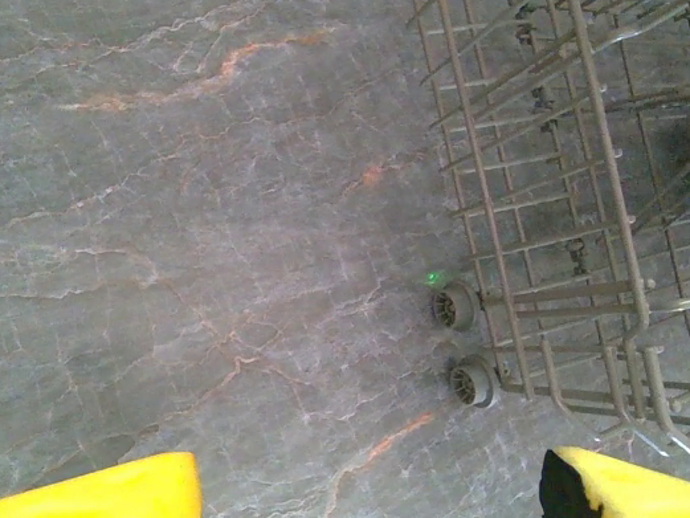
The nearer to the camera, of pixel (28, 168) and pixel (382, 433), is pixel (28, 168).
The nearer to the camera, of pixel (518, 28) and pixel (350, 216), is pixel (350, 216).
The nearer to the camera, of pixel (396, 134) and pixel (145, 330), is pixel (145, 330).
